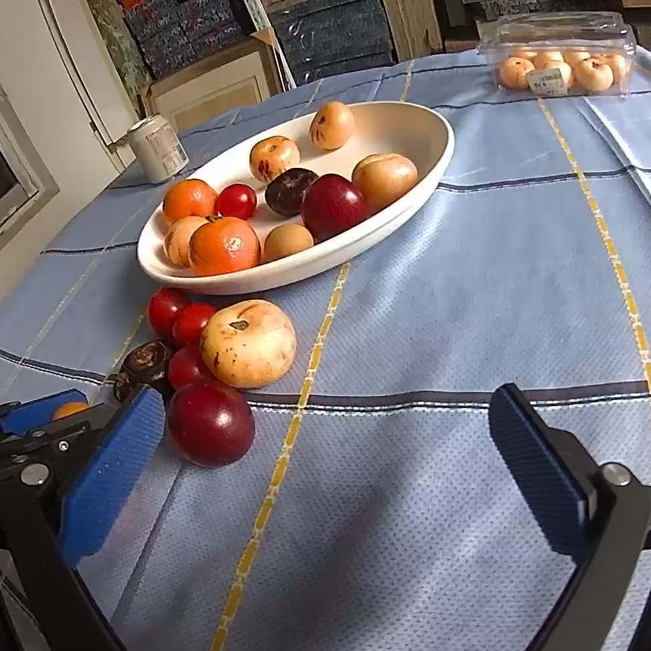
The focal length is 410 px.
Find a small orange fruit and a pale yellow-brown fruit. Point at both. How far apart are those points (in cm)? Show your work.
Small orange fruit: pixel (225, 245), depth ~ 23.6 cm
Pale yellow-brown fruit: pixel (248, 344), depth ~ 18.1 cm
Offset in the image plane ~ 5.4 cm
Depth offset = 23.6 - 18.1 = 5.5 cm
Distance = sqrt(offset in the image plane**2 + depth offset**2) = sqrt(5.4**2 + 5.5**2) = 7.7 cm
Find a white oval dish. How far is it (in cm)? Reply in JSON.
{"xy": [414, 131], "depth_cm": 31.9}
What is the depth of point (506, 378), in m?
0.157
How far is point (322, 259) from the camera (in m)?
0.211
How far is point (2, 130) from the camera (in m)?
1.073
